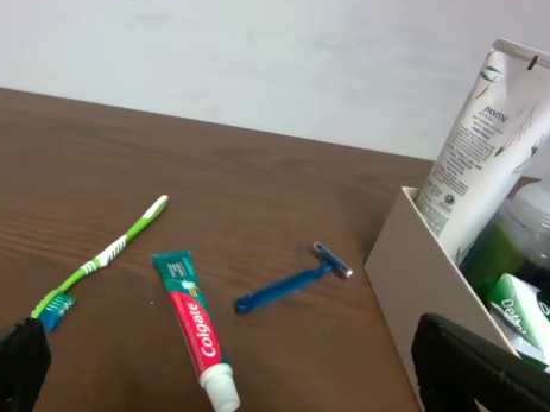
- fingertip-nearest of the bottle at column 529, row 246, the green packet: green packet
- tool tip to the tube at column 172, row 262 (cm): 23.3
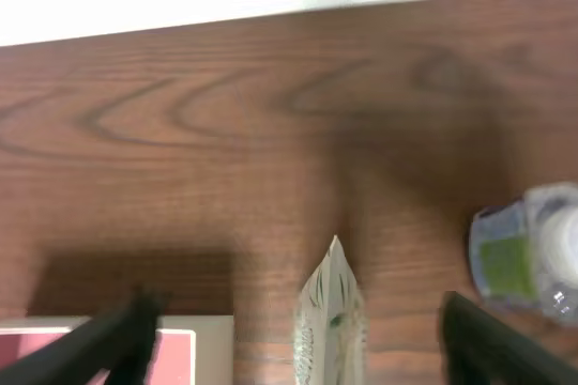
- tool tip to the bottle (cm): 15.5
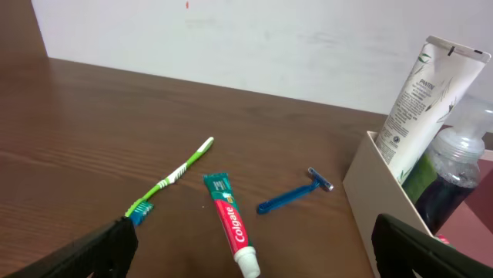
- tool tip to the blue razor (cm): 24.0
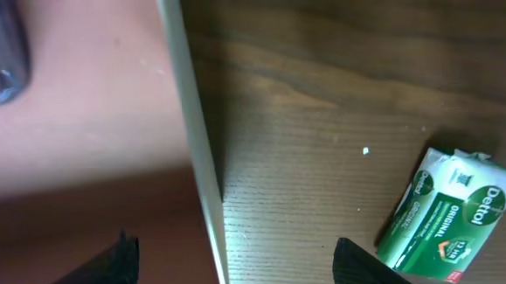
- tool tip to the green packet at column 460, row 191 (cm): 15.7
